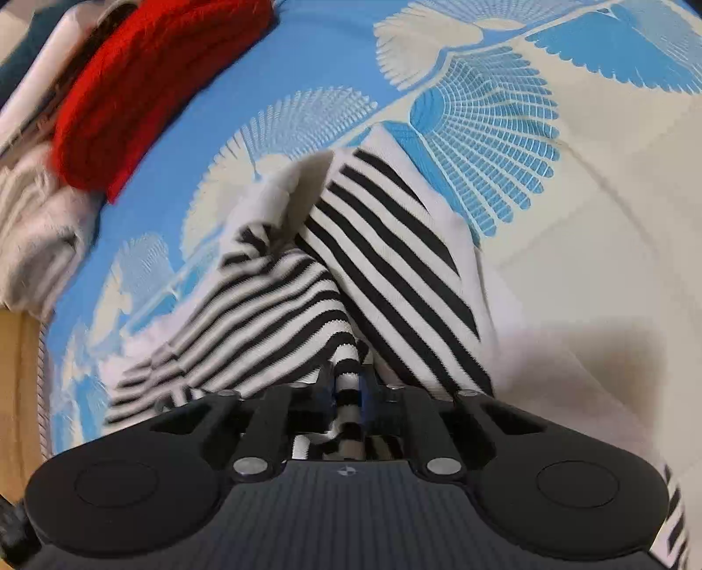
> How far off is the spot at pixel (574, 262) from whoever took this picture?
Close to 15.5 centimeters.
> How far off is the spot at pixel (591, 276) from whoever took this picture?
Close to 14.7 centimeters.
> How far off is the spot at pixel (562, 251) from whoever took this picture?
Close to 16.0 centimeters.
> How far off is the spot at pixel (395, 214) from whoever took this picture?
Close to 19.2 centimeters.
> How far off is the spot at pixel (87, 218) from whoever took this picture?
Close to 58.1 centimeters.
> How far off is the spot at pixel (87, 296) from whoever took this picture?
Close to 54.1 centimeters.
